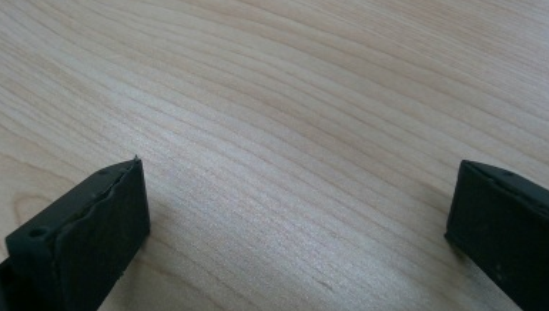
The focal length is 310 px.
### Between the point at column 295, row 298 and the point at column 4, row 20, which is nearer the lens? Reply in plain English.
Between the point at column 4, row 20 and the point at column 295, row 298, the one more in the foreground is the point at column 295, row 298.

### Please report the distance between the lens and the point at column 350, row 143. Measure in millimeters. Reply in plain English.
From the viewpoint of this photo, the point at column 350, row 143 is 108 mm away.

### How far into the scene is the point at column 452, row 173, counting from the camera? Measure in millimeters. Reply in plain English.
The depth of the point at column 452, row 173 is 103 mm.

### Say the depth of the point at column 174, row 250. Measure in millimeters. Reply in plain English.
The point at column 174, row 250 appears at a camera distance of 92 mm.

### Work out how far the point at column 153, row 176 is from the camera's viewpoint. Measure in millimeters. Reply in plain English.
The z-distance from the camera to the point at column 153, row 176 is 102 mm.

